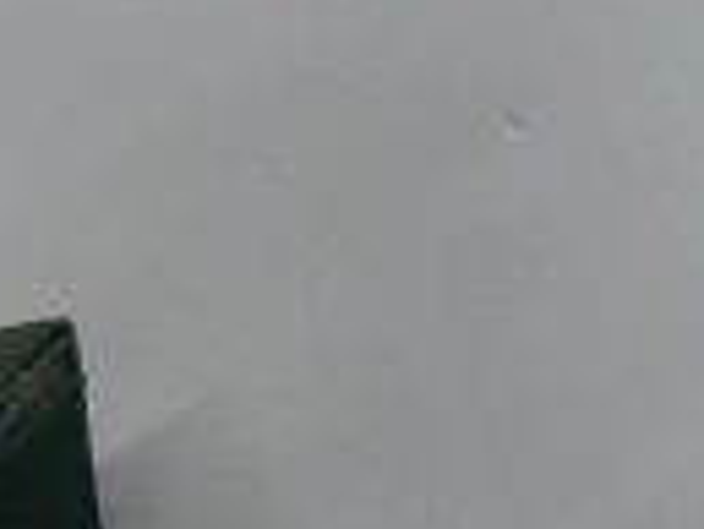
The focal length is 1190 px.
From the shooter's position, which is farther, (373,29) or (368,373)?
(373,29)

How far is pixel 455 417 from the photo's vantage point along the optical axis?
0.107 metres

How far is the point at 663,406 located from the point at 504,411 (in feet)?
0.048

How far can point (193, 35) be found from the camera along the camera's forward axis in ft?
0.434

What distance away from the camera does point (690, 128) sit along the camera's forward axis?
0.121m

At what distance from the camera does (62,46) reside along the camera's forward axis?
0.133 m

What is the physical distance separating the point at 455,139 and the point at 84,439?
0.171ft

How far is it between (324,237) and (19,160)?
0.032 meters

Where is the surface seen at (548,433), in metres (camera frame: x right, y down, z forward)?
(0.018, 0.015, 0.105)

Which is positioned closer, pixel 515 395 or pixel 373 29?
pixel 515 395

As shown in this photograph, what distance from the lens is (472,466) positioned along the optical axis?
104mm

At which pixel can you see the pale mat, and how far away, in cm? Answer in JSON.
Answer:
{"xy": [510, 106], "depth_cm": 12.5}

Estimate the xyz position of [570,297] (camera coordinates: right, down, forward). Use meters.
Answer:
(0.021, 0.003, 0.112)

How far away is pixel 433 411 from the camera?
0.107 meters

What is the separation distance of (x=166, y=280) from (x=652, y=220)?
4.8 centimetres

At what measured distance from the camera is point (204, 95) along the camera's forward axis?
128mm

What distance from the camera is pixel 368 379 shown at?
0.110 meters
